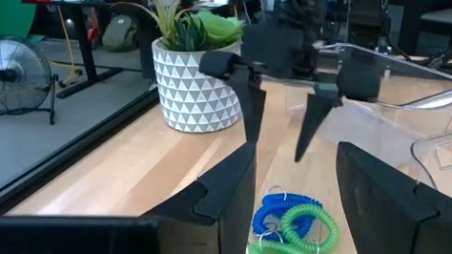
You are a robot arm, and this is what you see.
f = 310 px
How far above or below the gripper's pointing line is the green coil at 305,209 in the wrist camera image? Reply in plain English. About 14.2 cm down.
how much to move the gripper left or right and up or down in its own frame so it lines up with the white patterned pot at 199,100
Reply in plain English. The in-plane displacement from the gripper axis to the white patterned pot at 199,100 amounts to 11.0 cm left and 9.1 cm down.
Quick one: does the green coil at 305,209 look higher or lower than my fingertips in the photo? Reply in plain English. The green coil at 305,209 is lower in the photo.
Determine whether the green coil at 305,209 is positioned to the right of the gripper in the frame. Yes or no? yes
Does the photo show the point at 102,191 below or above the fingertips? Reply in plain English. The point at 102,191 appears below the fingertips in the photo.
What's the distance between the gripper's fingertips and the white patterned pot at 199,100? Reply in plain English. The fingertips are 35.0 cm from the white patterned pot.
